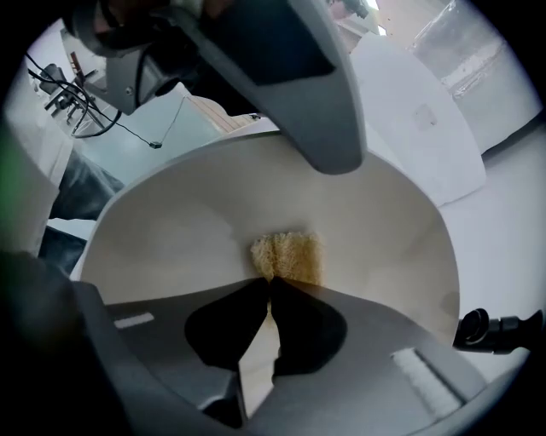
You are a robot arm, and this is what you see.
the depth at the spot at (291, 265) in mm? 112 millimeters
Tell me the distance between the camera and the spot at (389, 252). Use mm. 97 millimeters
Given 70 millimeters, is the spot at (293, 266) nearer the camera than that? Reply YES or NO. NO
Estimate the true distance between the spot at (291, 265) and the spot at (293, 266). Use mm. 3 millimeters
